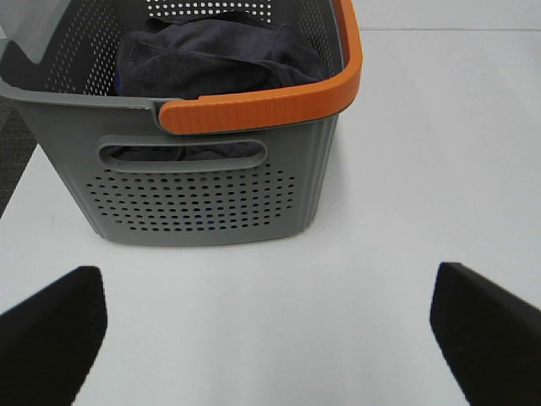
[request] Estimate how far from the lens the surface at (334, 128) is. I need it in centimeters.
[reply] 32.1 centimeters
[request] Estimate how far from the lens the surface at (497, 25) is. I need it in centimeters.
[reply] 69.2 centimeters
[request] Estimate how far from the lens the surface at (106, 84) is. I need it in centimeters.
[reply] 50.8 centimeters
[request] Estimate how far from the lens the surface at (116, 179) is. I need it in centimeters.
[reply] 32.7 centimeters
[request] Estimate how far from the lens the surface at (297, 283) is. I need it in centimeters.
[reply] 38.6 centimeters
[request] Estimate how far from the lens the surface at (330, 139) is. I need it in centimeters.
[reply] 32.7 centimeters
